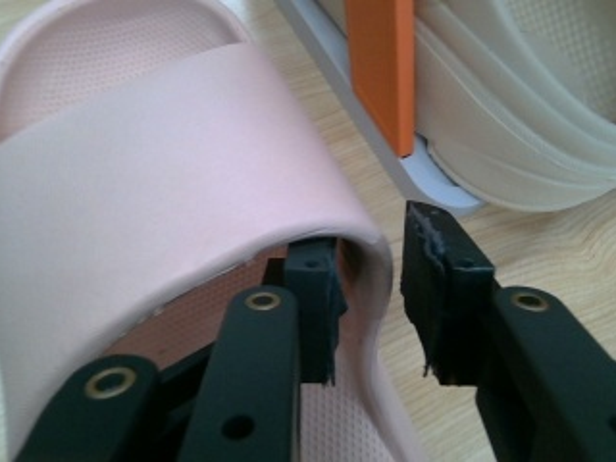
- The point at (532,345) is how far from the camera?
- 6.0 centimetres.
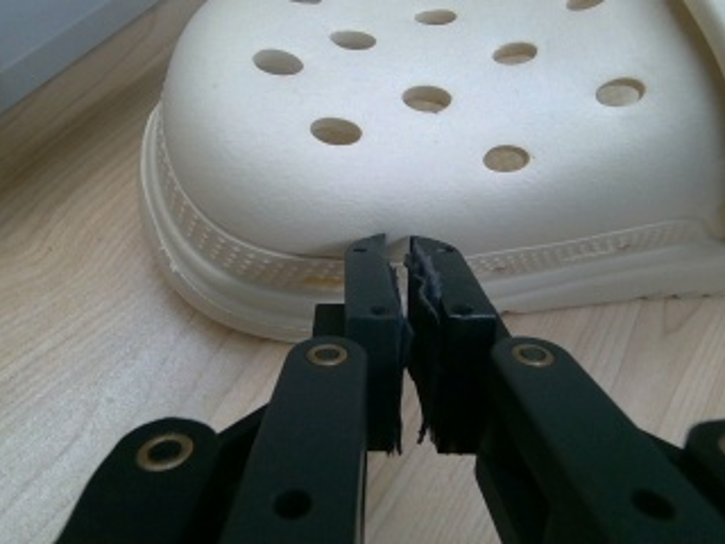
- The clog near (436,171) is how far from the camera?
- 10.9 centimetres.
